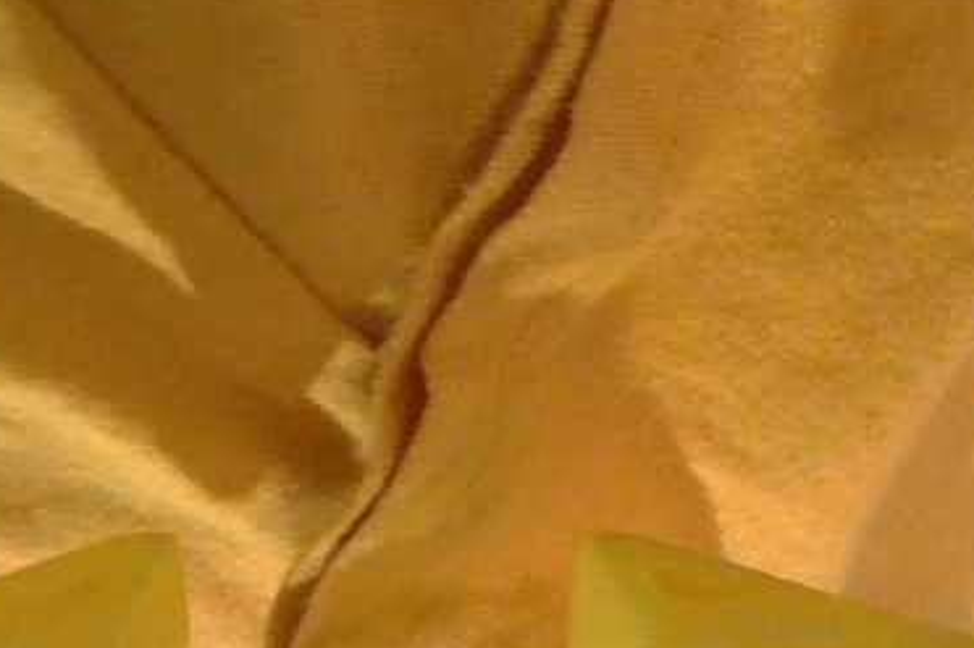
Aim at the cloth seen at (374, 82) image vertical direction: up
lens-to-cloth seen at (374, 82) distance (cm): 8.9
